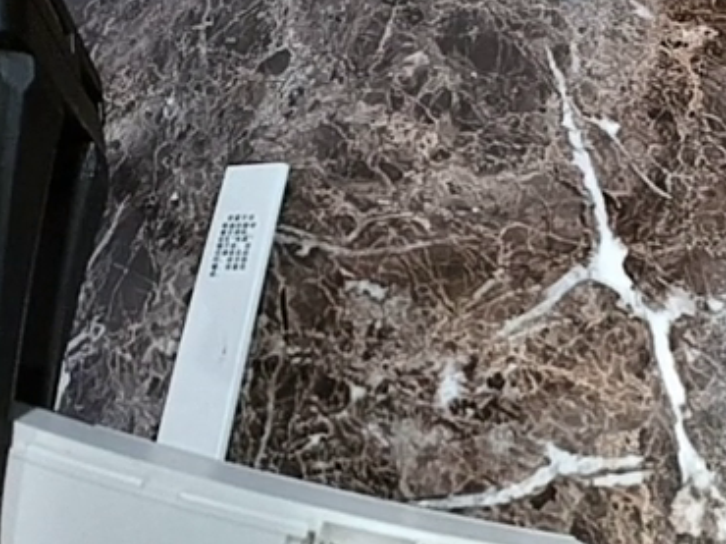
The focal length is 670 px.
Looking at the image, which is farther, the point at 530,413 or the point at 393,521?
the point at 530,413

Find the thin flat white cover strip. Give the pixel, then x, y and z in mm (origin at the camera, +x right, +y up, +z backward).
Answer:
(224, 326), at (-51, -20, -243)

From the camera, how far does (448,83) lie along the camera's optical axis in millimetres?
268

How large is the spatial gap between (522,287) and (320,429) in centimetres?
8.2

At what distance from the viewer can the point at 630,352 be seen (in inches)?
7.85

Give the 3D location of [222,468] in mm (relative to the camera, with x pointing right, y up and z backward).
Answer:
(-24, -33, -109)

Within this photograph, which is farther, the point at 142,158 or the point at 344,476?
the point at 142,158

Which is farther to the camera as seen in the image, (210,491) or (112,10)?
(112,10)

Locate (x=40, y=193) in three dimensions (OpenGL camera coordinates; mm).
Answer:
(-47, 12, -91)

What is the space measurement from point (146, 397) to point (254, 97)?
14.2 cm

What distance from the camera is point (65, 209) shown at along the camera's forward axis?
4.69 inches

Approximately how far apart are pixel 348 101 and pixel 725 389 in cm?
18.5

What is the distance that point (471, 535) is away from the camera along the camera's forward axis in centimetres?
11.0

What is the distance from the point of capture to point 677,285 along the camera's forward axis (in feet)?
0.669

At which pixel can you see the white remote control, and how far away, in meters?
[155,521], 0.097 meters

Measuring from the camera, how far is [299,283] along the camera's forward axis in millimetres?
246

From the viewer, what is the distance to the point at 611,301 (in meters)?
0.209

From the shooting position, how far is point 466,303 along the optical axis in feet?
0.732
